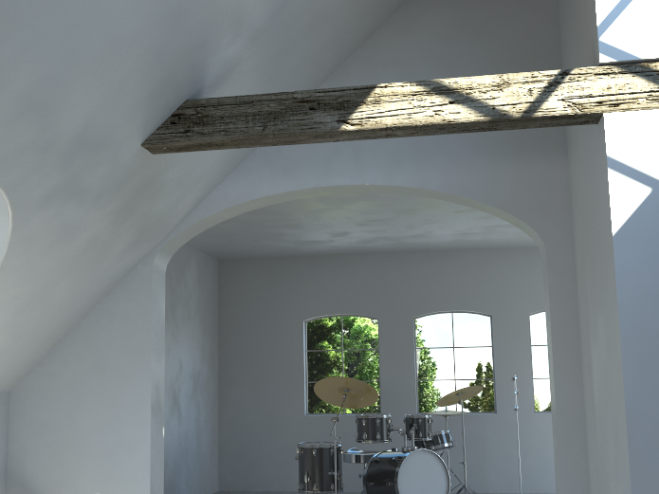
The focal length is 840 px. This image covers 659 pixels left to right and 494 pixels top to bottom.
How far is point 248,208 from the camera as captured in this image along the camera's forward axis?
19.0ft

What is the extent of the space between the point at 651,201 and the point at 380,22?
7.81 feet

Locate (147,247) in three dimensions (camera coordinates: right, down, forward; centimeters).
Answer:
(-121, 0, 556)

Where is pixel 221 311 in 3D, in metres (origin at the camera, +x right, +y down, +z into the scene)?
(-1.40, 0.84, 10.86)

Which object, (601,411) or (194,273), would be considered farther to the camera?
(194,273)

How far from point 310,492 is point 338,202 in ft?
9.20

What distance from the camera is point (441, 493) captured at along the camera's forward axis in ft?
26.4

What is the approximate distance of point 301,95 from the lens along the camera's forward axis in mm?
4357

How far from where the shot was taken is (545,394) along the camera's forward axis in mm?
10212

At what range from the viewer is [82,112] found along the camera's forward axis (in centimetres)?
382

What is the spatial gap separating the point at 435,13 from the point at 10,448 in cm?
409

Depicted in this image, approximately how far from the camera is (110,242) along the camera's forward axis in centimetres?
508

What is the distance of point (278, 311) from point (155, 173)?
6043 mm

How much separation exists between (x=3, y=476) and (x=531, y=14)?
4.63m

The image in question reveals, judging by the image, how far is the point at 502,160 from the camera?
5417 mm

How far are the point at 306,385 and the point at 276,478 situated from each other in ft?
3.96

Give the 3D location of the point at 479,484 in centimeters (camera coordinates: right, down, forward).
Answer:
(178, 283, 1006)

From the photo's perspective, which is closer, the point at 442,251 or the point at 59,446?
the point at 59,446

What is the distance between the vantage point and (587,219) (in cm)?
471

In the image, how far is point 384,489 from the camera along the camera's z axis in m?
7.96

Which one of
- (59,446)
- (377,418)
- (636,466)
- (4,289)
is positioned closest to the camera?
(636,466)

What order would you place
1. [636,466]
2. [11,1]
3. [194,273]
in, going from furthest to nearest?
[194,273]
[636,466]
[11,1]

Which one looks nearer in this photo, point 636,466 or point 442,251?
point 636,466
